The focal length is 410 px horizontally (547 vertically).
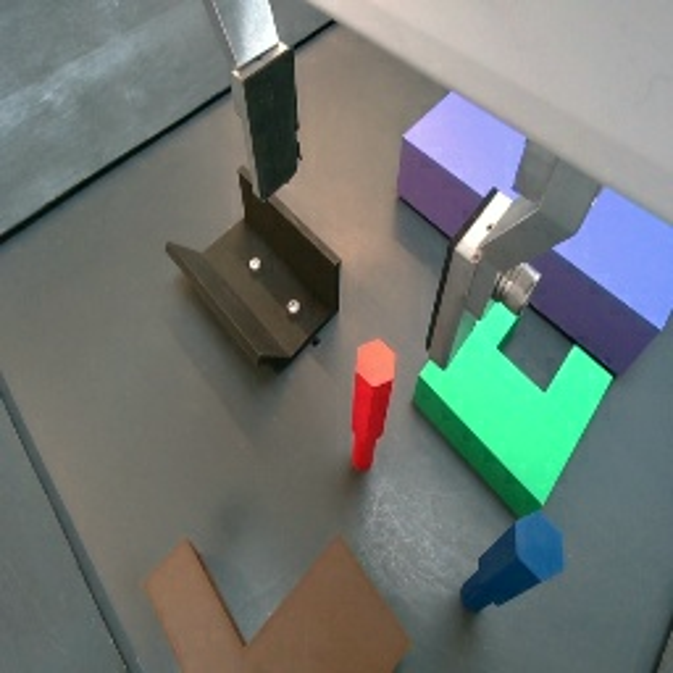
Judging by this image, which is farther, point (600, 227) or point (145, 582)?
point (600, 227)

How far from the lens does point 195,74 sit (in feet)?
1.534

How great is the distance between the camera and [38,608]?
23.4 cm

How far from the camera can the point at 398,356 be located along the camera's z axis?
1.097ft

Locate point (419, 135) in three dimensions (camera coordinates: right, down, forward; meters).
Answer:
(0.082, -0.137, 0.371)

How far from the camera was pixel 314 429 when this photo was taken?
307mm

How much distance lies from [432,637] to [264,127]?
0.235 metres

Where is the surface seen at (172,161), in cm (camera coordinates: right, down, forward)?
(-16.9, -14.1, 43.9)

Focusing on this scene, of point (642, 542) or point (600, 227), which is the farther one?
point (600, 227)

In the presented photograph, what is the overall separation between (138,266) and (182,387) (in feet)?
0.371

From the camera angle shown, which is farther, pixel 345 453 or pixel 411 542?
pixel 345 453

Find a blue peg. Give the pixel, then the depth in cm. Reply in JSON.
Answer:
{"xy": [513, 561], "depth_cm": 17.7}

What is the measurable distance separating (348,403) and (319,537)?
7.8 cm

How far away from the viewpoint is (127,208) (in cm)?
40.8

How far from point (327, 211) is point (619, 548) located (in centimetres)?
31.0

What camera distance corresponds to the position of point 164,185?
0.424 m

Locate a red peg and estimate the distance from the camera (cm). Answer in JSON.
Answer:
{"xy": [371, 403], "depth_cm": 22.0}

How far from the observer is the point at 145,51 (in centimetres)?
44.2

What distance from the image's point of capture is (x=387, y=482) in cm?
29.0

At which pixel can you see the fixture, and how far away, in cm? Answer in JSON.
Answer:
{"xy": [258, 277], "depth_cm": 36.2}
